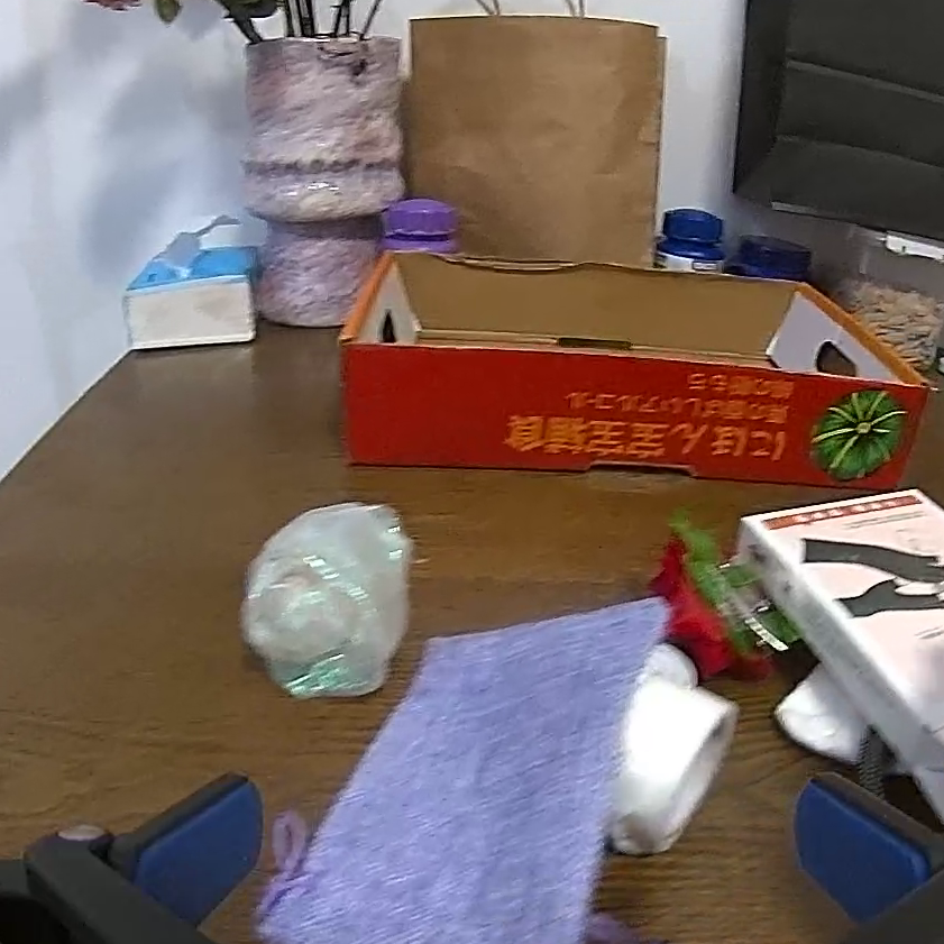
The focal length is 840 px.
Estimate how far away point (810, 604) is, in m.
0.30
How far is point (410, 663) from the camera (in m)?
0.32
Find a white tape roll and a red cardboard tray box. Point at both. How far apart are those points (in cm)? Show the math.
White tape roll: at (677, 730), depth ≈ 22.8 cm
Red cardboard tray box: at (477, 365), depth ≈ 41.4 cm
Difference in the image plane ≈ 16.3 cm
Depth difference = 41.4 - 22.8 = 18.6 cm
Distance = √(difference in the image plane² + depth difference²) = √(16.3² + 18.6²) = 24.7 cm
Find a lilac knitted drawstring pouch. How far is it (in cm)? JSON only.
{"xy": [446, 882], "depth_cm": 22.4}
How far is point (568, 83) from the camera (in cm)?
58.1
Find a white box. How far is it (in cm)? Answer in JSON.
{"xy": [907, 608], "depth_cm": 28.6}
